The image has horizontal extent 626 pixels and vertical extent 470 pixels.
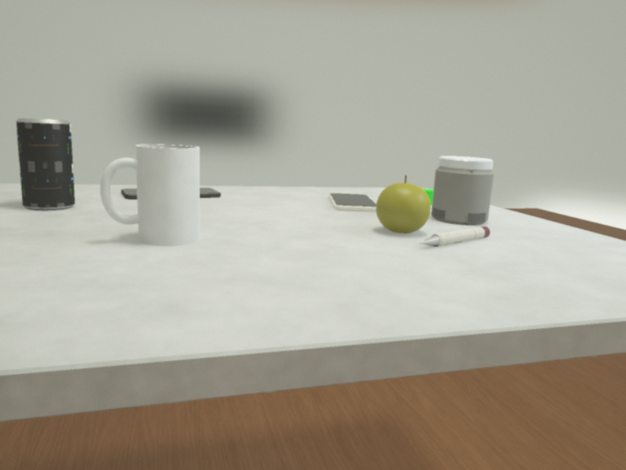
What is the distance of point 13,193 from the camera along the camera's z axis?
0.806 metres

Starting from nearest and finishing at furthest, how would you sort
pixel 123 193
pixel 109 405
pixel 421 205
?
pixel 109 405 < pixel 421 205 < pixel 123 193

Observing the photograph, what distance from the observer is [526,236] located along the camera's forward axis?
0.669m

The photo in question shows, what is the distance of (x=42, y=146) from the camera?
2.160 feet

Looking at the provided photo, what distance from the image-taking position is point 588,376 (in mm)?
1972

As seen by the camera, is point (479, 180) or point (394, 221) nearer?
point (394, 221)

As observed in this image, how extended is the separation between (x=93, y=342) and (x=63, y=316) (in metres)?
0.051

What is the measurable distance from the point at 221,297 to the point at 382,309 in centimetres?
12.2

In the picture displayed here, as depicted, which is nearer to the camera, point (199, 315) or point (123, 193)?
point (199, 315)

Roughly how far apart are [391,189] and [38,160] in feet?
1.528

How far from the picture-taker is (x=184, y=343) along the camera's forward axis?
301 millimetres

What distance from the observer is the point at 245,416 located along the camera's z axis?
159.3 centimetres

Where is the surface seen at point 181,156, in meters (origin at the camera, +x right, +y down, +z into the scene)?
(-0.135, -0.081, 0.511)

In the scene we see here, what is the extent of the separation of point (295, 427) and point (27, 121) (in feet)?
3.967

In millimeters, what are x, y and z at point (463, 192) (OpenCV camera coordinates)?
(214, -61, 710)

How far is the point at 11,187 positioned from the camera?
2.851 ft

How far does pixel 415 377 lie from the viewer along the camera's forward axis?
6.207 feet

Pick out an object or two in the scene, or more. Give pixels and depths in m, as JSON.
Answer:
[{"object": "jar", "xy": [462, 190], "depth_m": 0.710}, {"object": "can", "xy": [45, 164], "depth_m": 0.664}, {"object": "marker", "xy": [457, 236], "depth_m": 0.595}, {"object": "phone", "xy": [352, 202], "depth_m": 0.835}]
